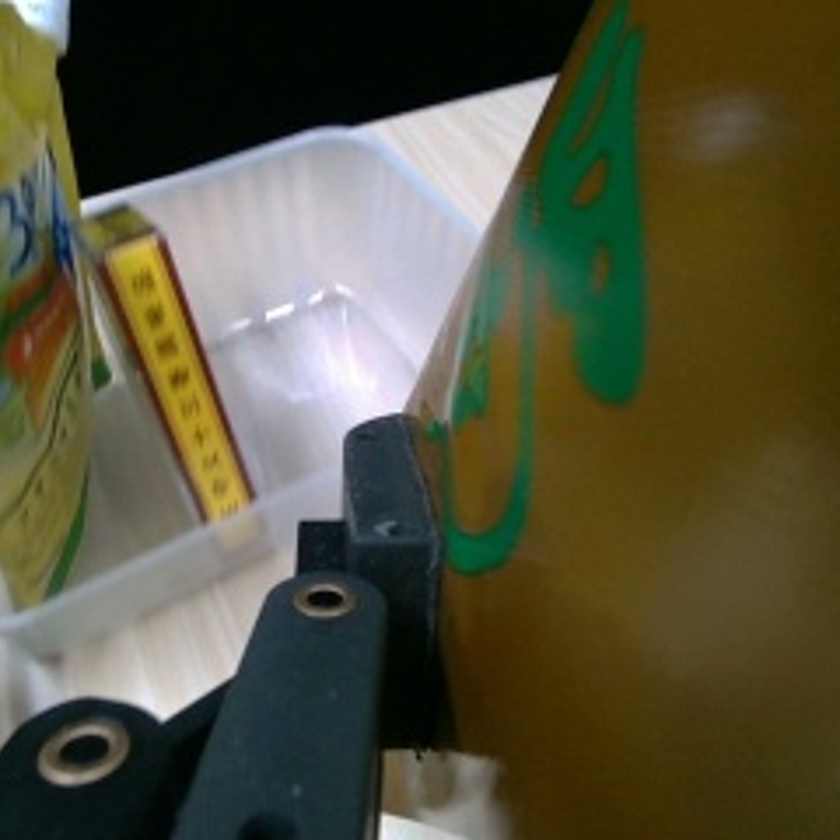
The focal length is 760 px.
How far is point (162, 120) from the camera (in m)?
0.877
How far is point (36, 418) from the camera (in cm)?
24.2
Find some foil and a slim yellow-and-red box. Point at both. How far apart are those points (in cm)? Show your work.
Foil: at (789, 435), depth ≈ 4.1 cm
Slim yellow-and-red box: at (173, 362), depth ≈ 25.3 cm
Offset across the image ≈ 8.1 cm
Depth offset = 25.3 − 4.1 = 21.2 cm
Total distance = √(offset across the image² + depth offset²) = √(8.1² + 21.2²) = 22.7 cm
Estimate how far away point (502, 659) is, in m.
0.069
